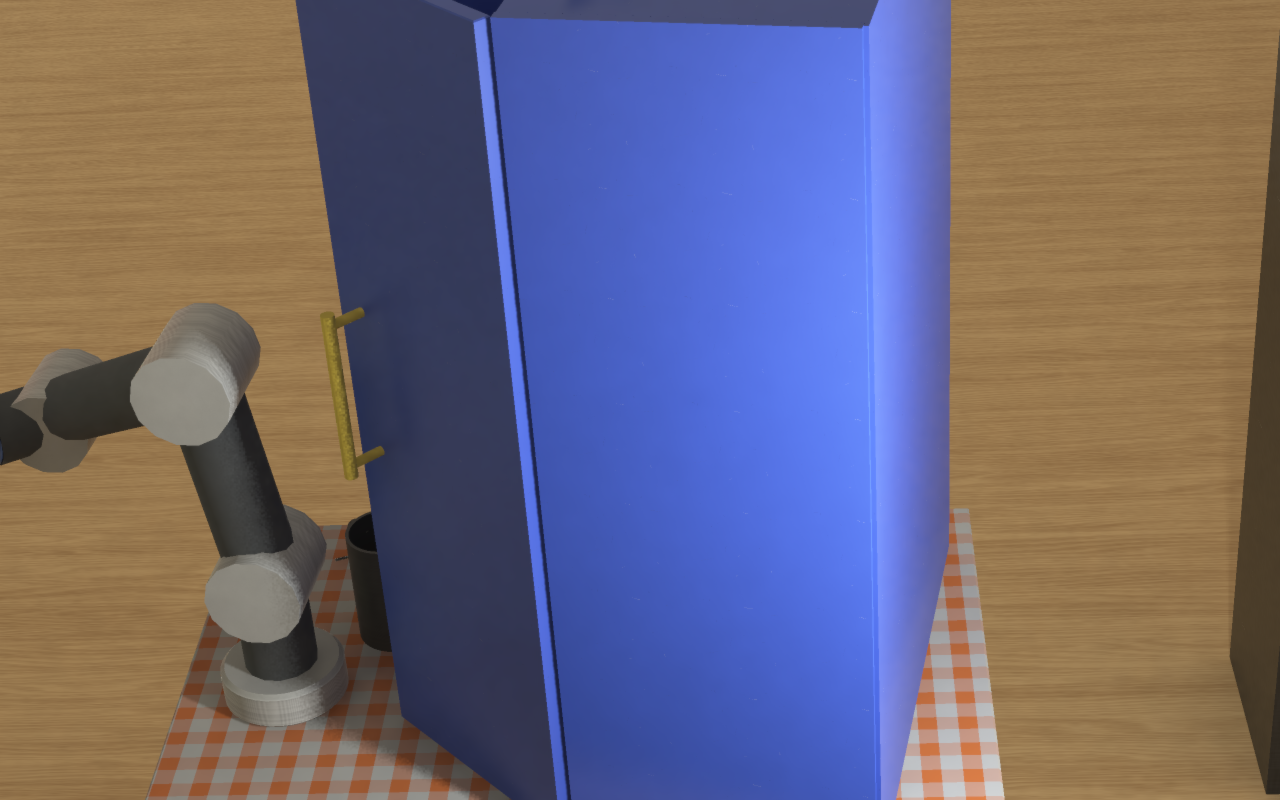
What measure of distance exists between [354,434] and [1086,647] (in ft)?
4.53

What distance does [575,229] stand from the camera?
159.7cm

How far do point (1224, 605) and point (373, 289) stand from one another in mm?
2204

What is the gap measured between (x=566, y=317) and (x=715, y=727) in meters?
0.36

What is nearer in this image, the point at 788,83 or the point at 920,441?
the point at 788,83

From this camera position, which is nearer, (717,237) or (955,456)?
(717,237)

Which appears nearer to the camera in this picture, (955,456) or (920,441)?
(920,441)

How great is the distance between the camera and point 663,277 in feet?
5.25

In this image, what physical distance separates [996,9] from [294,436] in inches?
90.32

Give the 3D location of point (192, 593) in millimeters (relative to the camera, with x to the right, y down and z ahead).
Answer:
(-722, 312, 3848)

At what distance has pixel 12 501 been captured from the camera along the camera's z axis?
411.8cm

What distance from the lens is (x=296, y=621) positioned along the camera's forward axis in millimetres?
1974

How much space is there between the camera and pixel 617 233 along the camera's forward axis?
1591mm

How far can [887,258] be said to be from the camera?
1636mm

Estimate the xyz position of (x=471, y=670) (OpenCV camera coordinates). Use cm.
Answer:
(-13.4, 21.4, 189.1)

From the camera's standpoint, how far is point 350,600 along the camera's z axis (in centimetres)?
218.2

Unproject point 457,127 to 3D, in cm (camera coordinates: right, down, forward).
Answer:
(-12.2, -18.2, 159.1)

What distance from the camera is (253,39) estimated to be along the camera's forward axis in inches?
229.82

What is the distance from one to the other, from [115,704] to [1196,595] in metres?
1.66

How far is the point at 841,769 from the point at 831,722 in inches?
1.76

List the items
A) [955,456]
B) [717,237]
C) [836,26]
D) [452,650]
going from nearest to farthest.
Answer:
[836,26]
[717,237]
[452,650]
[955,456]

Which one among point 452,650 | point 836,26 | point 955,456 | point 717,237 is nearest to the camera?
point 836,26

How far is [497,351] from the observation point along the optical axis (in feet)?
5.46
